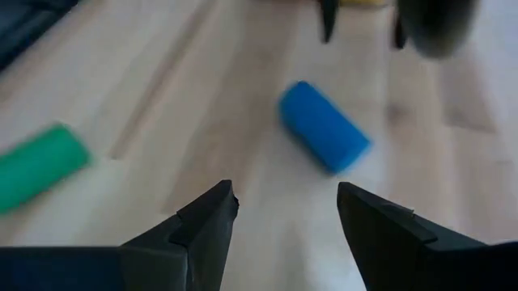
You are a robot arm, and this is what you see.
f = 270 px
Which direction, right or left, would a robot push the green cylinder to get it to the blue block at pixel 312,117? right
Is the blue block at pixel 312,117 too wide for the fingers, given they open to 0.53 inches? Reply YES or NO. YES
